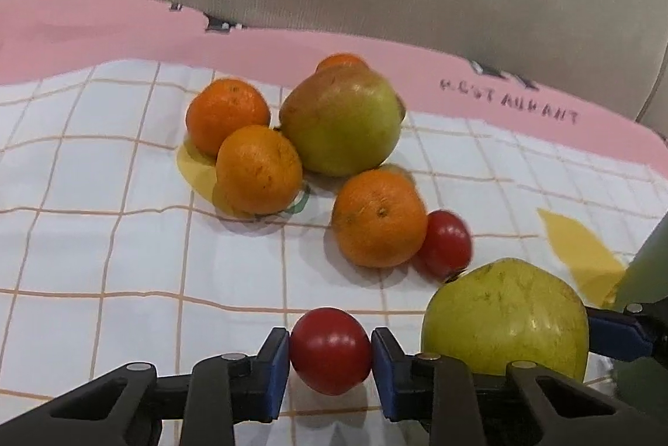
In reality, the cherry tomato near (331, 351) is 1 inch wide.
